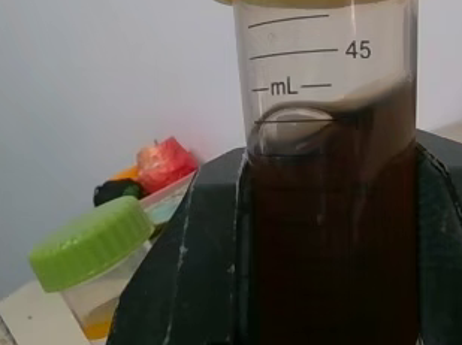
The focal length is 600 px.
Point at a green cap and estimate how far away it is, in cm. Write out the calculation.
Location: (103, 235)
Edges: (38, 278), (142, 211)
Apparent size = √((142 − 38)² + (278 − 211)²) = 124 px
Physical size ≈ 3.2 cm
Depth = focal length × physical size ÷ apparent size = 600 × 3.2 ÷ 124 = 15.5 cm
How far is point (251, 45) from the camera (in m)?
0.080
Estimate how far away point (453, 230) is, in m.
0.069
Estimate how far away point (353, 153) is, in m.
0.075
